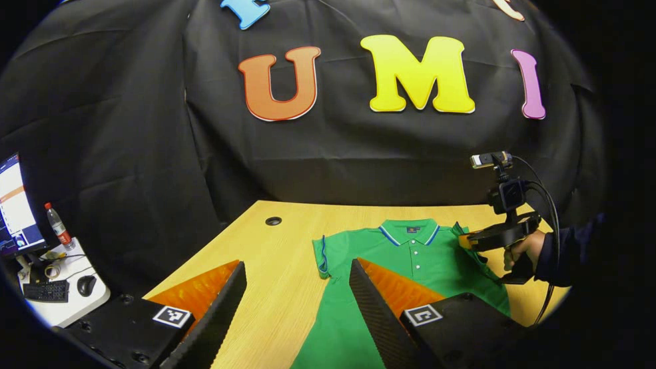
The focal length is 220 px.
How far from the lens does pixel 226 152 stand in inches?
30.46

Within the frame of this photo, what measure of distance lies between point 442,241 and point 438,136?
0.357m

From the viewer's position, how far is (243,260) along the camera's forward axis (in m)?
0.466

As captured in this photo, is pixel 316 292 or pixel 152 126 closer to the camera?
pixel 316 292

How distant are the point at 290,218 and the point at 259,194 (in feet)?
0.796

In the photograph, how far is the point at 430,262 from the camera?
1.384 ft

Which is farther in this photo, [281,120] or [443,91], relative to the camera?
[281,120]

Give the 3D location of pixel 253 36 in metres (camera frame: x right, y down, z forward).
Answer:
(-0.266, -0.651, 0.599)

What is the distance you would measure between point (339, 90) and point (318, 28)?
289mm

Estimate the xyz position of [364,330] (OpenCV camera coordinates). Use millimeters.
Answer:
(70, 272, 269)

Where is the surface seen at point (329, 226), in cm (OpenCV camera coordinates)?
(0.6, 14.3, 62.2)

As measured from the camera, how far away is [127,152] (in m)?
0.491

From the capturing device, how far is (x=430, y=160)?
634mm

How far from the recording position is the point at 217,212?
0.885m

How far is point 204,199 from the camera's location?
0.806 m

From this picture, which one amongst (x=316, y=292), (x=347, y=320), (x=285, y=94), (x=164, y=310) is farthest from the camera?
(x=285, y=94)

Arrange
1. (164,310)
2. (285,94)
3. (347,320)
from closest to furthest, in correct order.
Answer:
(164,310) < (347,320) < (285,94)

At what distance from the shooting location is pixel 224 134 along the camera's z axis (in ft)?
2.388

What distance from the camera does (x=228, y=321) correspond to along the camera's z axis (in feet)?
0.289

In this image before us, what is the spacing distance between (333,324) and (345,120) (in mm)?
618

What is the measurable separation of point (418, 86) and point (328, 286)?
65.7 cm

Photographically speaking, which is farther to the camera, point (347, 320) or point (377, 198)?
point (377, 198)

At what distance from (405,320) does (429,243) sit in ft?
1.607
